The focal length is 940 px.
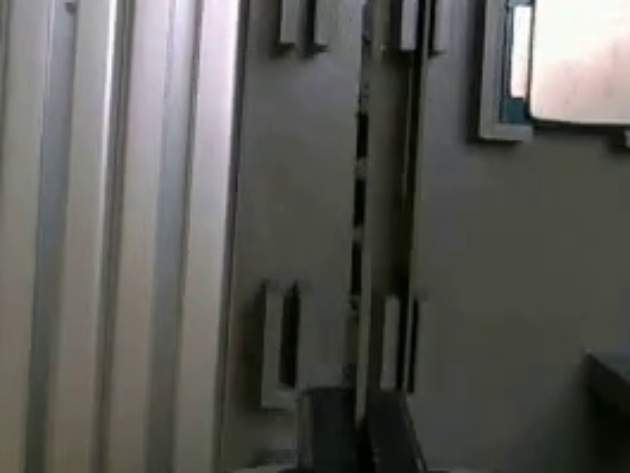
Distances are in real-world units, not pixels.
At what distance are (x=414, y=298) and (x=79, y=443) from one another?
0.121 metres

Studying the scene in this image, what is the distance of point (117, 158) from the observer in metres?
0.305

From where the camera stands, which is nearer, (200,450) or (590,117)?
(590,117)

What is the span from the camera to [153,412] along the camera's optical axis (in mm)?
316

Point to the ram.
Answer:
(367, 229)

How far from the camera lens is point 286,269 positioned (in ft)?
1.004

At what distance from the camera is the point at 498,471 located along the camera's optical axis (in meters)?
0.319

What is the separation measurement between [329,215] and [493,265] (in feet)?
0.184

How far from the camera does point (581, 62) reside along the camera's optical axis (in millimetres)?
291

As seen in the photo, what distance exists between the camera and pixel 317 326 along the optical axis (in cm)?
30.7

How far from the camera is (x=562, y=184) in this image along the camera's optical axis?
0.309 meters

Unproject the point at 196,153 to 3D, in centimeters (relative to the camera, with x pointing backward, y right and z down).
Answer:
(-30.5, -3.9, -2.8)

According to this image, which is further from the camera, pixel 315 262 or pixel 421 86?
pixel 315 262

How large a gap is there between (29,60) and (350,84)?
0.105 meters

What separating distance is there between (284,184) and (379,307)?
0.164ft

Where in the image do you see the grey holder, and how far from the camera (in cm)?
(540,281), 31.2 cm

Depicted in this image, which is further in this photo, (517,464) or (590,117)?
(517,464)

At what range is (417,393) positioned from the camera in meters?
0.313

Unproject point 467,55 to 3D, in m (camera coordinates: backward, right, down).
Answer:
(-0.301, 0.049, -0.059)
